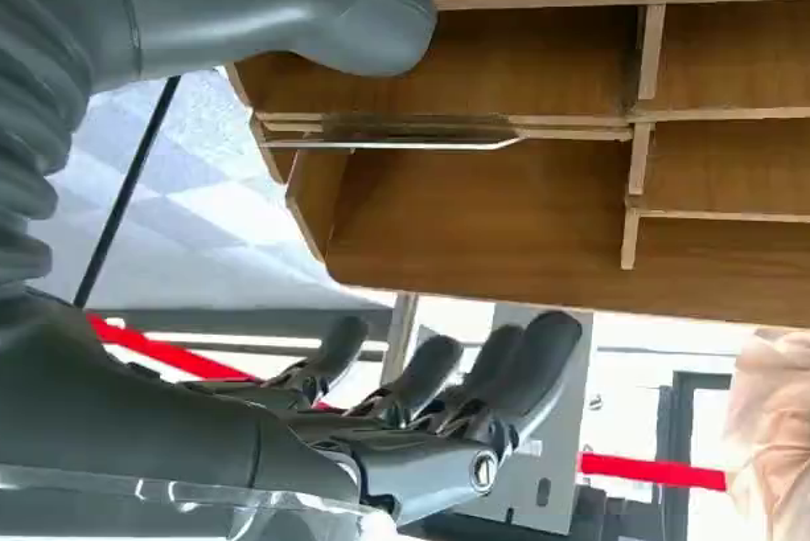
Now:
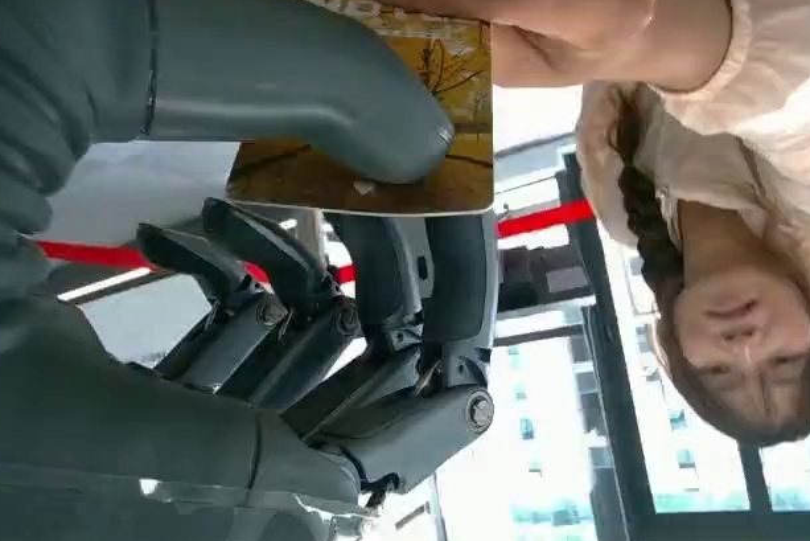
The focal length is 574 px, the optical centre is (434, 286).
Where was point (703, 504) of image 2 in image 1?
out of view
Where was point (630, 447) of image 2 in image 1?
out of view
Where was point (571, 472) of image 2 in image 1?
out of view
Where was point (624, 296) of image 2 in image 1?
out of view
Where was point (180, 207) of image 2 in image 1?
[292, 298]
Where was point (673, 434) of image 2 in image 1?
out of view
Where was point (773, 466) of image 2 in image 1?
out of view
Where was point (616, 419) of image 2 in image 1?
out of view
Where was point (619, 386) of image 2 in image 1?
out of view
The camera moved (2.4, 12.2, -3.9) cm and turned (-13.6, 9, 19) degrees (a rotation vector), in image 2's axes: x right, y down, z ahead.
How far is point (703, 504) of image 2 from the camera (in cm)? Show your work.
Match in image 1: out of view, so can't triangulate
Depth ≈ 347.5 cm
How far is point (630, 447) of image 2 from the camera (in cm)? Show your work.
Match in image 1: out of view, so can't triangulate
Depth ≈ 354.6 cm
